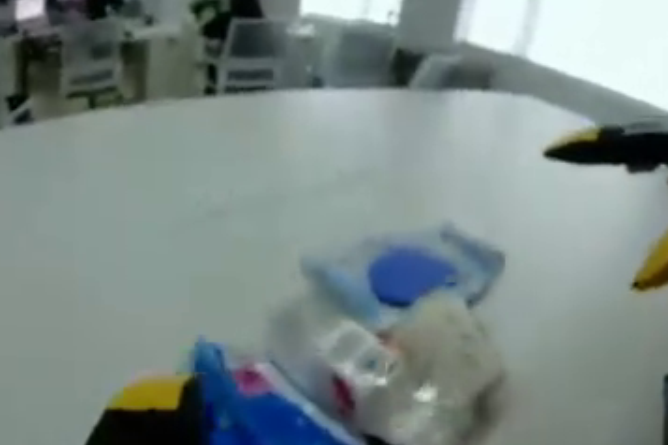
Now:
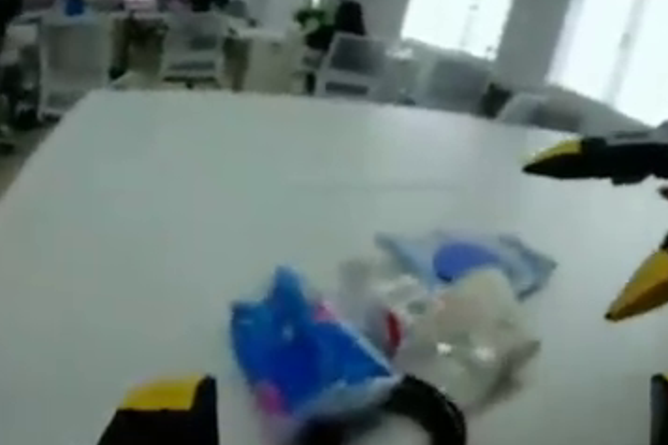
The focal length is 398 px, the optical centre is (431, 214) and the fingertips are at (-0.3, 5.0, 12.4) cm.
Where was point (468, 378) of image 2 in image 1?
[441, 428]
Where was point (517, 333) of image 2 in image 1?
[482, 370]
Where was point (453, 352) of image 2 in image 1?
[417, 400]
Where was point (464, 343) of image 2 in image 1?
[427, 387]
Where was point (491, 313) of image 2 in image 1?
[450, 347]
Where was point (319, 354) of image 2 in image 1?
out of view
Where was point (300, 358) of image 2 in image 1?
out of view
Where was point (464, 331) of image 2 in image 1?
[425, 376]
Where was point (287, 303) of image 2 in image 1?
[215, 389]
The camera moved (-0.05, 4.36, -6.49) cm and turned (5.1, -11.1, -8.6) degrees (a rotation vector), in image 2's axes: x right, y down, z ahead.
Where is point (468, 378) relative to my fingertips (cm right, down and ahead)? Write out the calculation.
Match in image 1: (441, 428)
Lens distortion: too large to triangulate
Estimated depth ~ 29.9 cm
Right of the camera ~ 3.0 cm
Down from the camera ~ 13.2 cm
From the fingertips = (right, down, depth) - fingertips = (3.0, 13.2, 29.9) - (-0.3, 5.0, 12.4) = (3.3, 8.2, 17.5) cm
If I closed now, would that point be between the fingertips? no
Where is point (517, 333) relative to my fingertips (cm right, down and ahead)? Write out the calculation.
Match in image 1: (482, 370)
Lens distortion: small
Corrected for the turn = (482, 370) rotated by (-5.1, 11.1, 8.6) degrees = (538, 432)
Shift in y = 432 - 333 = 99 px
Pixels from centre = 432 - 214 = 218 px
Depth = (focal length * move down - pixels from centre * move ahead) / shift = (398 * 4.36 - 218 * (-6.49)) / 99 = (1735.28 - (-1414.82)) / 99 = 3150.1 / 99 = 31.8 cm
Right of the camera ~ 7.2 cm
Down from the camera ~ 10.1 cm
From the fingertips = (right, down, depth) - fingertips = (7.2, 10.1, 31.8) - (-0.3, 5.0, 12.4) = (7.5, 5.1, 19.4) cm
If I closed now, would that point be between the fingertips? no
